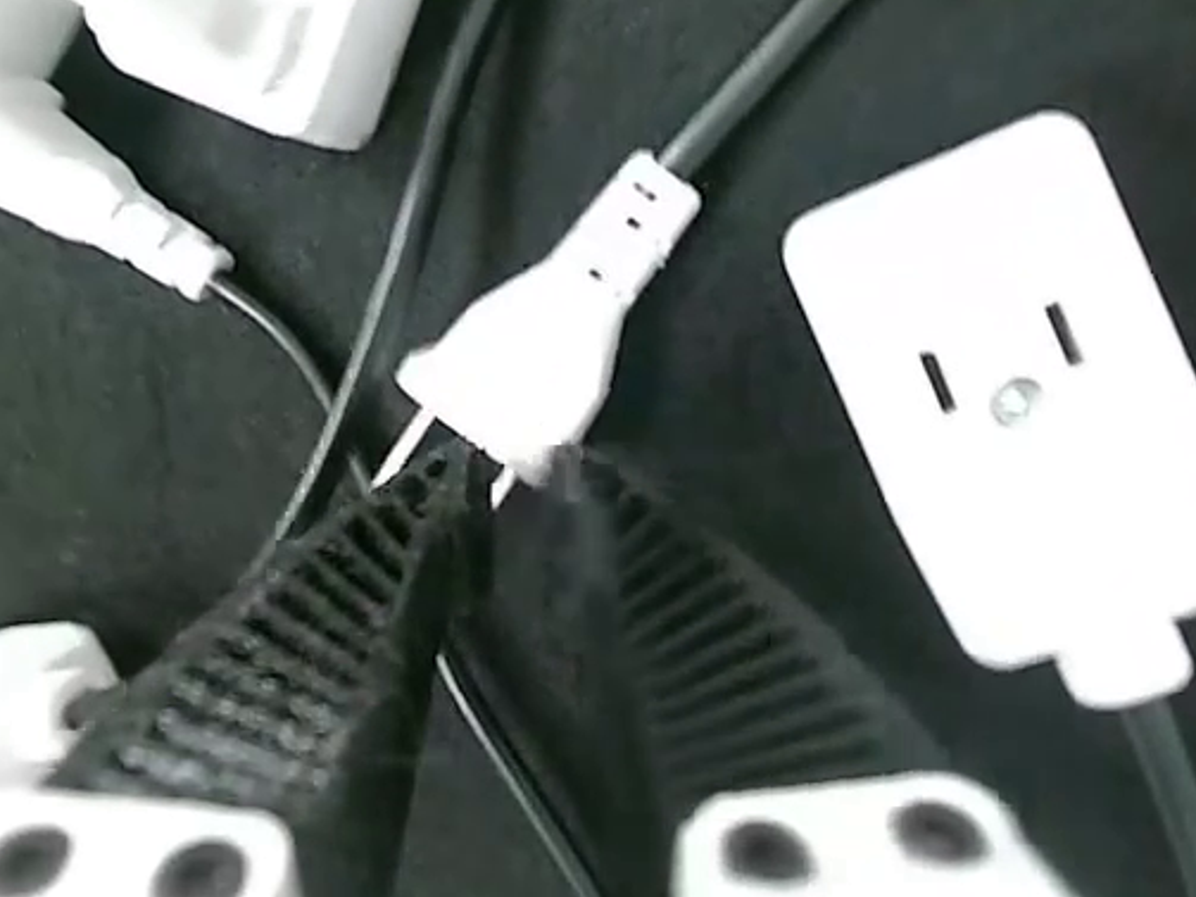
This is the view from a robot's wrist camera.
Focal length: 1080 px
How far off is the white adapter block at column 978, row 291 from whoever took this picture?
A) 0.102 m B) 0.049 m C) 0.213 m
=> A
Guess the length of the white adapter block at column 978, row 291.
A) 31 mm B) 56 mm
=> B
